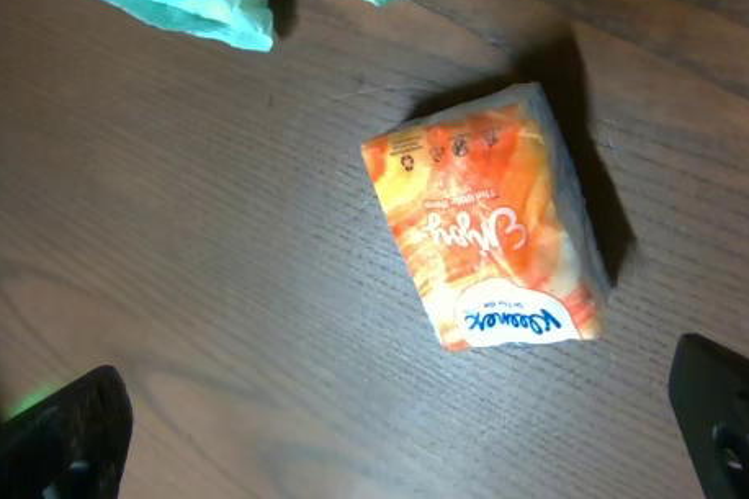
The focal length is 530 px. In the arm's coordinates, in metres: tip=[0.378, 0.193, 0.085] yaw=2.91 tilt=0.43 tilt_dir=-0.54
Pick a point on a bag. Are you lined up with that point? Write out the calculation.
Bag: at (476, 187)
Where the gripper would land: (475, 262)
Error right in the image ≈ 0.000 m
Error up in the image ≈ 0.023 m
Image right, in the arm's axes = (cos(yaw), sin(yaw)) = (cos(2.91), sin(2.91)) = (-0.973, 0.230)
Image up, in the arm's axes = (-sin(yaw), cos(yaw)) = (-0.230, -0.973)
Move = error right × image right + error up × image up = 0.000 × (-0.973, 0.230) + 0.023 × (-0.230, -0.973) = (-0.005, -0.022) m
Target = tip + move = (0.378, 0.193) + (-0.005, -0.022) = (0.373, 0.171) m
Distance to move = √((-0.005)² + (-0.022)²) = 0.023 m
Lined up (within 0.02 m)? 0.023 ≥ 0.02, so no
